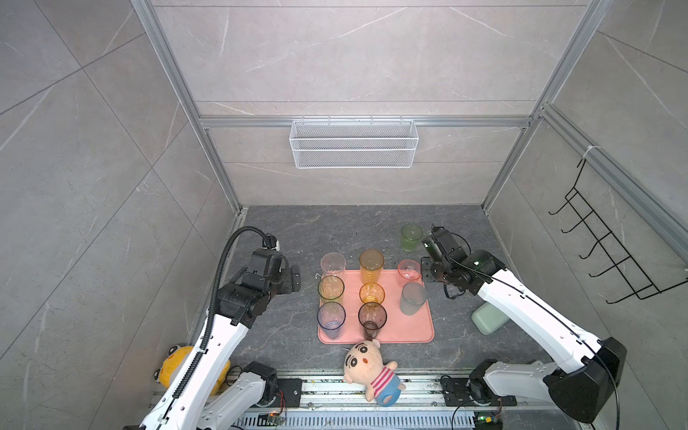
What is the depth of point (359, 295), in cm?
84.5
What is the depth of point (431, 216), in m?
1.200
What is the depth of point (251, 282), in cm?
53.2
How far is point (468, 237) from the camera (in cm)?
113.5
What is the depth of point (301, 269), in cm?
102.3
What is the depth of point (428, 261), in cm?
69.9
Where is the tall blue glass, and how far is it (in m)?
(332, 320), 0.857 m
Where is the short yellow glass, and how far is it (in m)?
(370, 291), 0.910 m
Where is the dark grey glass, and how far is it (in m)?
(371, 321), 0.866 m
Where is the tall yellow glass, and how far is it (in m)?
(371, 268), 0.854 m
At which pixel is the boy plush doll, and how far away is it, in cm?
(364, 358), 72.8 cm
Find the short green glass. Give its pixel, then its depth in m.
(409, 240), 1.015 m
